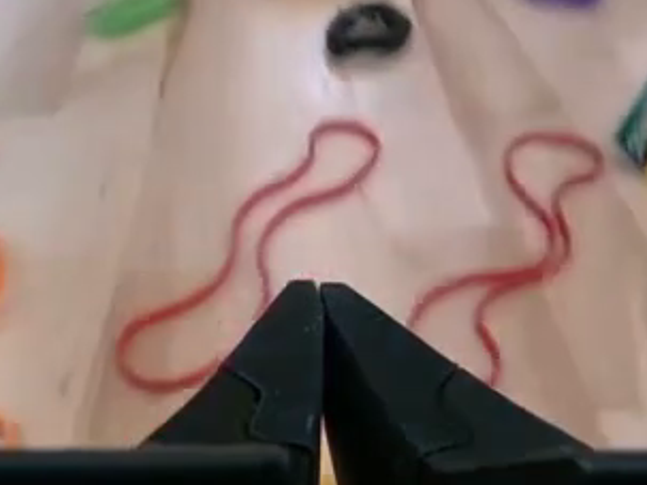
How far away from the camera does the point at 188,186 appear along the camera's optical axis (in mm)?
268

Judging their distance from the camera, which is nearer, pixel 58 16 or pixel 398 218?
pixel 398 218

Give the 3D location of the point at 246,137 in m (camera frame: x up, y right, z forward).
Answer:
(0.045, -0.034, 0.295)

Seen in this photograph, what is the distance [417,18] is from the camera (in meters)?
0.387

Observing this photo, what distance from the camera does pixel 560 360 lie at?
8.40 inches

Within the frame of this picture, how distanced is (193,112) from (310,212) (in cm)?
8.7

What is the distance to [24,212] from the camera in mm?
253

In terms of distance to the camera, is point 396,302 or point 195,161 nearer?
point 396,302

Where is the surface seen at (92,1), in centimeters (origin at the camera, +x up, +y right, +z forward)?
(14.6, -13.9, 39.8)

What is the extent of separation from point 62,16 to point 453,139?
0.784ft

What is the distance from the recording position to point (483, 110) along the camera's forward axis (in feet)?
1.038

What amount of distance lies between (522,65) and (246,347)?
304 millimetres

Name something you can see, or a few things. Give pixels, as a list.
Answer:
- red band (253, 246)

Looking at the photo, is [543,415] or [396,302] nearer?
[543,415]

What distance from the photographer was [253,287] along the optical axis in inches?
9.05

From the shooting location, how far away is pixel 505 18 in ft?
1.276

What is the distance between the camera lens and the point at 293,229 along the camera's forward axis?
25.2cm

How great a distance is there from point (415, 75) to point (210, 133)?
4.26 inches
